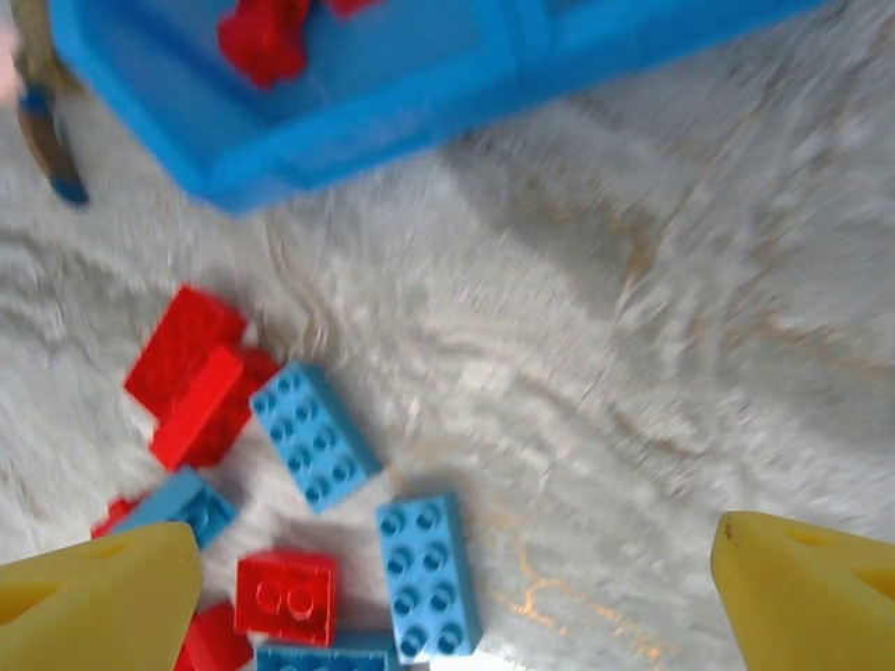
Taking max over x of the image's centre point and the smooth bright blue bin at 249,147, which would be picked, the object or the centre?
the centre
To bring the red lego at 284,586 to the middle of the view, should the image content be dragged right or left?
right
